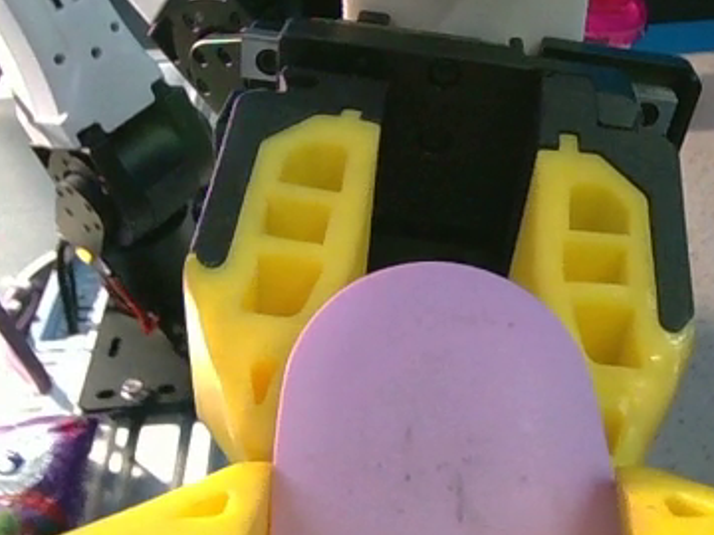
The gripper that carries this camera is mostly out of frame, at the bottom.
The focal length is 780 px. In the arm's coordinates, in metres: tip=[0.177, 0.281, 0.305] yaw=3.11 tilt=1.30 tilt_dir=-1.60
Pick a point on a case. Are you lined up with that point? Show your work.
Case: pixel (445, 502)
Spot straight below the gripper: (448, 510)
Offset right in the image ~ -0.001 m
Offset up in the image ~ -0.003 m
Image right, in the arm's axes = (cos(yaw), sin(yaw)) = (cos(3.11), sin(3.11)) = (-1.000, 0.032)
Image up, in the arm's axes = (-sin(yaw), cos(yaw)) = (-0.032, -1.000)
Move = offset right * image right + offset up * image up = -0.001 * (-1.000, 0.032) + (-0.003) * (-0.032, -1.000) = (0.001, 0.003) m
Goal = tip + move = (0.177, 0.281) + (0.001, 0.003) = (0.178, 0.284) m
Distance to move = sqrt(0.001**2 + 0.003**2) = 0.003 m
Lined up (within 0.02 m)? 0.003 < 0.02, so yes
